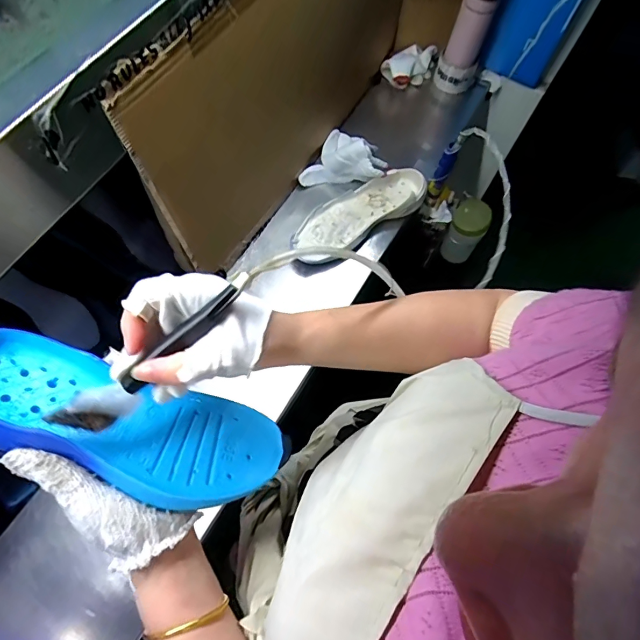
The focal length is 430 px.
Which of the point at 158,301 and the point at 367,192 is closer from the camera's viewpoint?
the point at 158,301

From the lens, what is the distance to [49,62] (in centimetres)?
35.0

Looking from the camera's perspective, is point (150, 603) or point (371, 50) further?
point (371, 50)

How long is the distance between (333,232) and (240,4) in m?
0.370

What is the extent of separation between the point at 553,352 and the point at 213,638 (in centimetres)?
30.1

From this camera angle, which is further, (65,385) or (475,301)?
(475,301)

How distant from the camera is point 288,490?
43.3cm

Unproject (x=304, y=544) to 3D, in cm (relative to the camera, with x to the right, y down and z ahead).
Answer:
(-1.0, 14.1, 26.9)

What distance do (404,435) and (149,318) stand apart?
184 millimetres

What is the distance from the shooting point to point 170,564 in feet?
1.020

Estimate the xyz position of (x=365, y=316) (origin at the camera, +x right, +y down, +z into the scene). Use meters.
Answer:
(0.036, -0.003, 0.342)

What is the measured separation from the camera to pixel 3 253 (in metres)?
0.689

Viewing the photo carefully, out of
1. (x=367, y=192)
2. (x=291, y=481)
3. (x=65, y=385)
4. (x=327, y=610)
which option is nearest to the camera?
(x=327, y=610)

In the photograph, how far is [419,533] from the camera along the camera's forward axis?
0.225 meters

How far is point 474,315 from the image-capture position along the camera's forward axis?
0.351 meters

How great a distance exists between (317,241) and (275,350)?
496mm

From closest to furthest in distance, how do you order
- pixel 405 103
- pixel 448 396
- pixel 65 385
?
1. pixel 448 396
2. pixel 65 385
3. pixel 405 103

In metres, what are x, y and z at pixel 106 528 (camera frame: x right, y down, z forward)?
(-0.145, 0.142, 0.291)

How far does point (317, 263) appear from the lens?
75.9 centimetres

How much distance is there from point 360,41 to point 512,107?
16.39 inches

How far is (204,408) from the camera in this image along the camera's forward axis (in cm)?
36.8

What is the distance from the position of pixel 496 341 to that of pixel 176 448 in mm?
269

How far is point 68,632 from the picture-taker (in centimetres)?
56.9
